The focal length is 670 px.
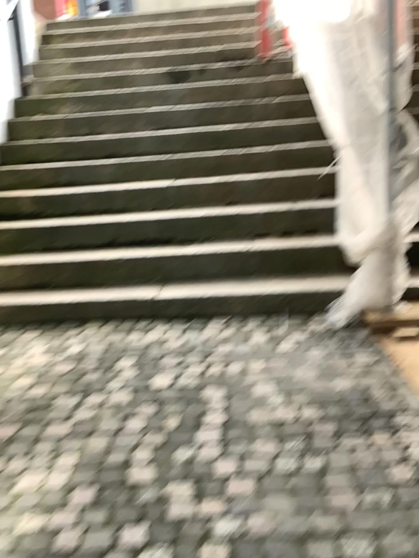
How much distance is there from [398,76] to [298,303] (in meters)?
1.22

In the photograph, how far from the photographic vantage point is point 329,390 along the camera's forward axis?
268cm

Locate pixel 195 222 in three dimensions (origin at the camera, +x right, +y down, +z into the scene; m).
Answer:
(-0.09, -0.35, 4.17)

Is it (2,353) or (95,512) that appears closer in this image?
(95,512)

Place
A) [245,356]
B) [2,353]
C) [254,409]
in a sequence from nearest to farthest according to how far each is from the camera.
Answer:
[254,409] → [245,356] → [2,353]

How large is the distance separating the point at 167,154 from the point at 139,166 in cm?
26

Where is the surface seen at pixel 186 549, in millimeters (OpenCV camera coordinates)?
(-68, 785, 1927)

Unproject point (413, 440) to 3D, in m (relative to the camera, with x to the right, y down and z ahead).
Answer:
(0.71, 0.56, 2.32)

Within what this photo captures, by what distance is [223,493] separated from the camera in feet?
7.05

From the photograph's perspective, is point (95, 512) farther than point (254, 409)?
No

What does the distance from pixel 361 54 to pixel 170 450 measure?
9.12ft

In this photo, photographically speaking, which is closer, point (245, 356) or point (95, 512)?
point (95, 512)

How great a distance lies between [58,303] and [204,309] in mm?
821

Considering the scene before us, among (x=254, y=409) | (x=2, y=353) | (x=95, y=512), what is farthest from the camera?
(x=2, y=353)

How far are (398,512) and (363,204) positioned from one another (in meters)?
1.71

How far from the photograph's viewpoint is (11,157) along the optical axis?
4862 mm

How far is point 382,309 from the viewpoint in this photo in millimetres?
3265

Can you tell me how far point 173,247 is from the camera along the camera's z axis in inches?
159

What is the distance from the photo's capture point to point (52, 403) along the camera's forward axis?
2744 millimetres

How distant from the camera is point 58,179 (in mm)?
4634

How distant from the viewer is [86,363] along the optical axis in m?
3.08

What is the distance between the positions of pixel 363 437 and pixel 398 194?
147 centimetres

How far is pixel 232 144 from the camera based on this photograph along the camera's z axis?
16.1ft
